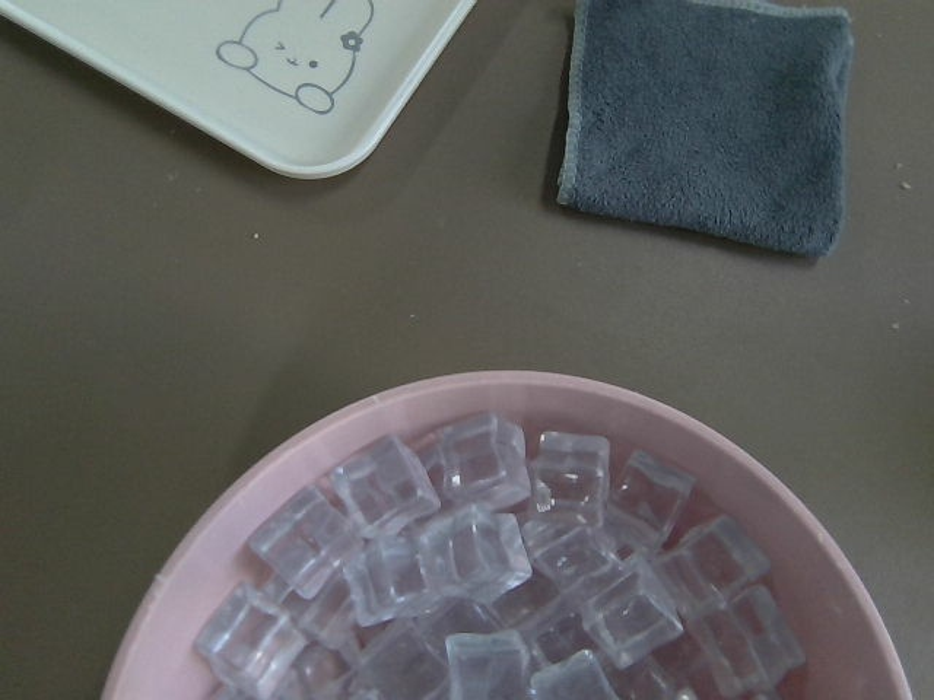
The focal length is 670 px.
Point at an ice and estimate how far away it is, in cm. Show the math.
Pixel: (307, 540)
Edge pixels: (276, 572), (337, 511)
Span in pixels = √((337 - 276)² + (572 - 511)²) = 86 px
True span ≈ 2.4 cm
Distance from the camera = focal length · true span / span in pixels = 670 · 2.4 / 86 = 18.7 cm
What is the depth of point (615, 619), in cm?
20.2
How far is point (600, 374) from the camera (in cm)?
28.3
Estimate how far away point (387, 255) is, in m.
0.290
